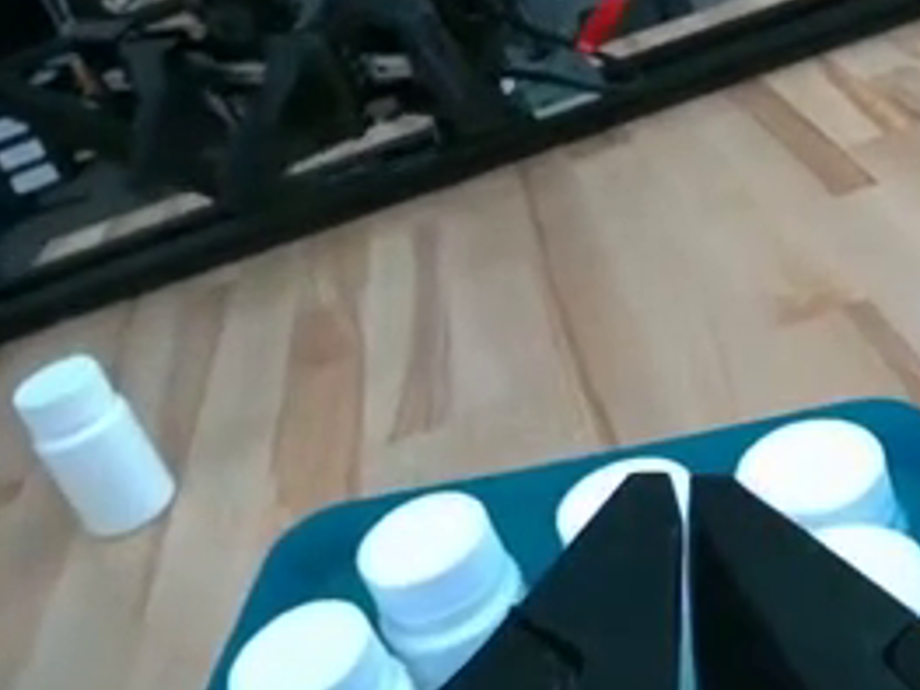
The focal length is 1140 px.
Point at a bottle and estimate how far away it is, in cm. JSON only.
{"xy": [92, 446], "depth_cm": 46.4}
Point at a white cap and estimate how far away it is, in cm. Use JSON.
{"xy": [316, 681], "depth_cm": 26.0}
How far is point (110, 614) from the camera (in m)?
0.435
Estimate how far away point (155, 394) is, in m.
0.595
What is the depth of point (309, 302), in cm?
63.5
